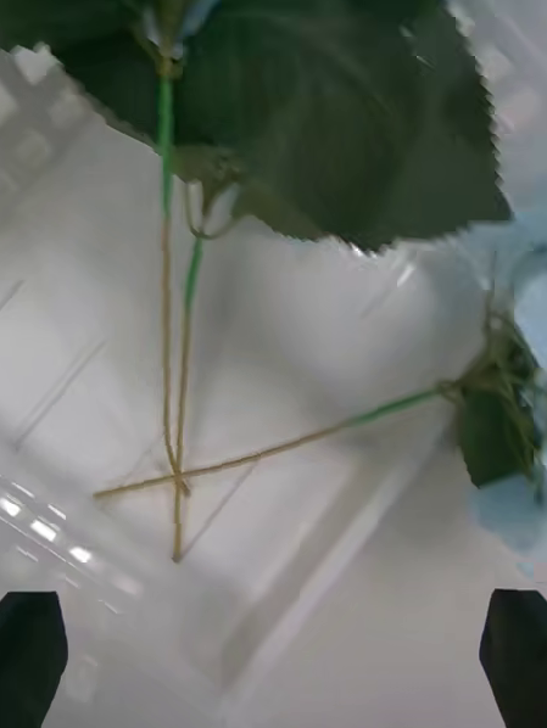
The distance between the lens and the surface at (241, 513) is 277 millimetres.
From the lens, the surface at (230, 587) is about 277 millimetres away.
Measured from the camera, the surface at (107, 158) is 256 millimetres away.
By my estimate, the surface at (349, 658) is 300 millimetres from the camera.
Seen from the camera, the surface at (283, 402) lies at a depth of 280 millimetres.
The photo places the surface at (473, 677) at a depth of 316 millimetres.
